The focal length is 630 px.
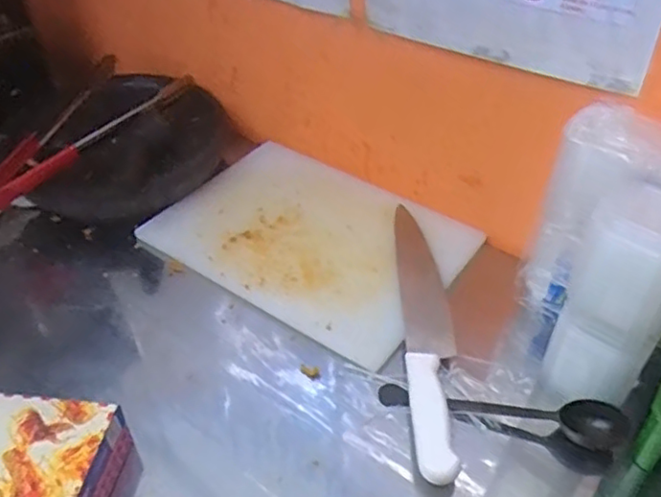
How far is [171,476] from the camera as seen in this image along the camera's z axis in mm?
549

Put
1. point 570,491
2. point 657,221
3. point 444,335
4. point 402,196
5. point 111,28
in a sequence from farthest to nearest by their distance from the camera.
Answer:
point 111,28, point 402,196, point 570,491, point 444,335, point 657,221

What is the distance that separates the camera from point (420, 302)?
0.668 metres

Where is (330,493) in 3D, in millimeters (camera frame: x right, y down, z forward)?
(0, 204, 527)

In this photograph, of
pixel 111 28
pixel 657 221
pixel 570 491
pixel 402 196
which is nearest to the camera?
pixel 657 221

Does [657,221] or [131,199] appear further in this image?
[131,199]

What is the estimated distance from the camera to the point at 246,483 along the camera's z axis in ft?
1.768

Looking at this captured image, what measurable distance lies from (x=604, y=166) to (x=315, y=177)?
1.280ft

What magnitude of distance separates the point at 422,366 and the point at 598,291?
0.570ft

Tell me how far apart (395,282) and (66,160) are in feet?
1.369

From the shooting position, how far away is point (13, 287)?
75.0 centimetres

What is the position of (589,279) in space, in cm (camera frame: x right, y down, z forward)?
(21.4, 2.6, 52.2)

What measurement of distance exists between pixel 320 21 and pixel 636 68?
1.191 ft

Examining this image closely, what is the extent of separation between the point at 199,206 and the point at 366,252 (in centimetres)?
21.8

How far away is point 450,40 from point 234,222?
1.042ft

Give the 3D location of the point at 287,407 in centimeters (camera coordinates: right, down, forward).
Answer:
(-4.0, 14.7, 58.5)

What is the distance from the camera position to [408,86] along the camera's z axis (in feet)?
2.401

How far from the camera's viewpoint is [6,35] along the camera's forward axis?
0.900 meters

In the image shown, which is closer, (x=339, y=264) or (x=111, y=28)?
(x=339, y=264)

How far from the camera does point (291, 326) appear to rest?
64.8cm

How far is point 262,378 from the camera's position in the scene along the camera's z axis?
0.605 meters

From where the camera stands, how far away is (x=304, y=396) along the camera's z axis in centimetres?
59.7

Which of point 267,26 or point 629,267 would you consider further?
point 267,26
